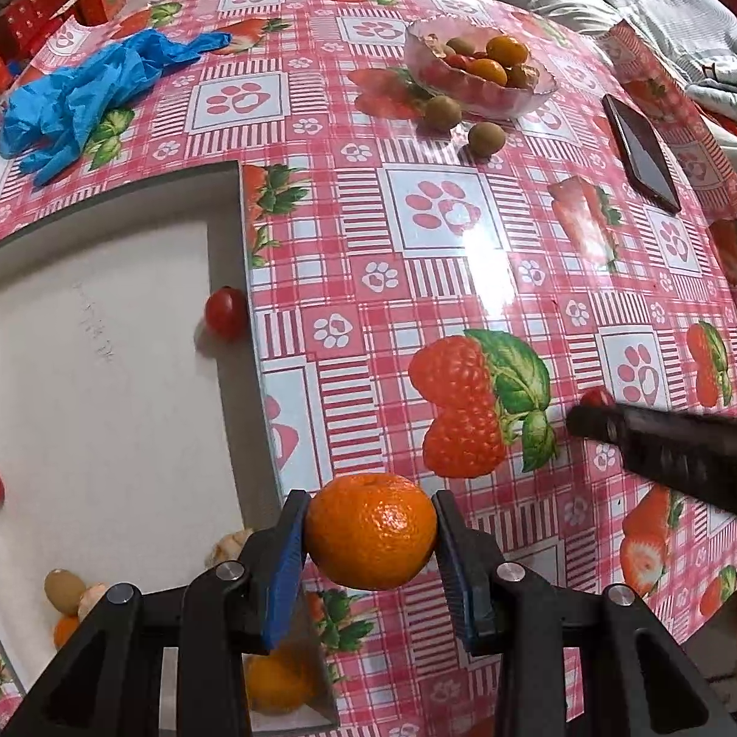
distance from camera to the mandarin at (x=369, y=527): 0.096 m
the cherry tomato at (x=227, y=307) z distance from camera: 0.161 m
width across the mandarin at (x=369, y=527): 0.038 m
point-to-point distance the white tray at (x=125, y=442)–the mandarin at (x=369, y=527): 0.143 m
